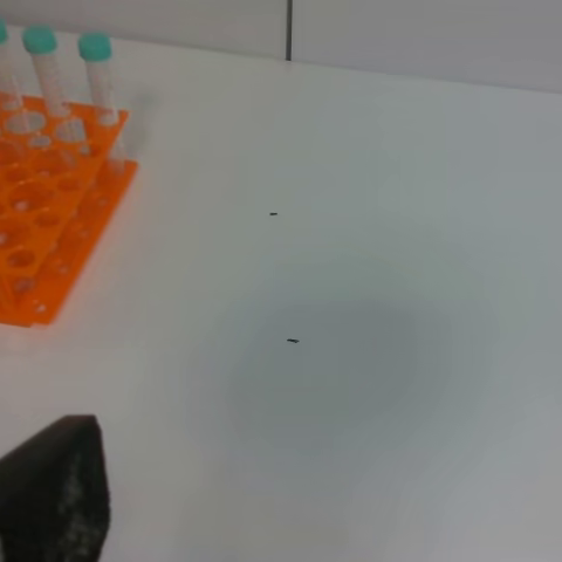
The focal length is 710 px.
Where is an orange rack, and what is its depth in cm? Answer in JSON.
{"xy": [48, 192], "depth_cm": 47.7}
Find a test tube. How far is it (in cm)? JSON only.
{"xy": [95, 47], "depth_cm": 48.3}
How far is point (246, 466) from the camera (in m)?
0.41
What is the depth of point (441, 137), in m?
0.64
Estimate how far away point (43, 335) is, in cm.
45.9
